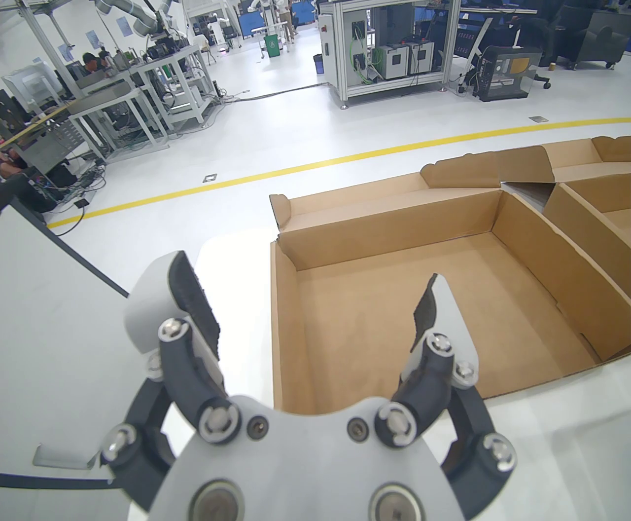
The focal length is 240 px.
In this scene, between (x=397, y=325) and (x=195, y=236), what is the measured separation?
1727 millimetres

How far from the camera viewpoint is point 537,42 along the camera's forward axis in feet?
6.904

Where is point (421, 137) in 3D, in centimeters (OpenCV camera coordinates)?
(100.7, -110.8, 203.4)

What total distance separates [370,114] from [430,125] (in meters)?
0.688

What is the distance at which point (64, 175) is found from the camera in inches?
110.11

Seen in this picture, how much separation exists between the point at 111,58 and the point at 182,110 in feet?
4.334

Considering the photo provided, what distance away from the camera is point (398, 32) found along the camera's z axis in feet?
8.674

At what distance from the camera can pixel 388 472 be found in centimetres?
5.2

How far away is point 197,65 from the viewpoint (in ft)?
11.710

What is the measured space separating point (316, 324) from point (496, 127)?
2.666m

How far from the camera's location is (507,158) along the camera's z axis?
37.6 cm

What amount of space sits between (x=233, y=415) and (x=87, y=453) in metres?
0.575

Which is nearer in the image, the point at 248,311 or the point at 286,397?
the point at 286,397

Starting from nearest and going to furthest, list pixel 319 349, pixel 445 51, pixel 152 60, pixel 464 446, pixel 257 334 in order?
pixel 464 446, pixel 319 349, pixel 257 334, pixel 445 51, pixel 152 60

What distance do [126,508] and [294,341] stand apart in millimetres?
568

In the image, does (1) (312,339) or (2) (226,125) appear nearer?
(1) (312,339)

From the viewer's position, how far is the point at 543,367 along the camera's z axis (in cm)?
21.7

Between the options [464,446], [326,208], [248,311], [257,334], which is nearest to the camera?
[464,446]

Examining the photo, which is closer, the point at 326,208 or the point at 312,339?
the point at 312,339

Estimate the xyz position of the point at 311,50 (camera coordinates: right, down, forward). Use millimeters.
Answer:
(75, -4380, 4633)

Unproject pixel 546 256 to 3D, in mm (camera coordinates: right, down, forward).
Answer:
(278, -8, 257)

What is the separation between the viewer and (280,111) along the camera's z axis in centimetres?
312.2

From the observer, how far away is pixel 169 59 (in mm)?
2690
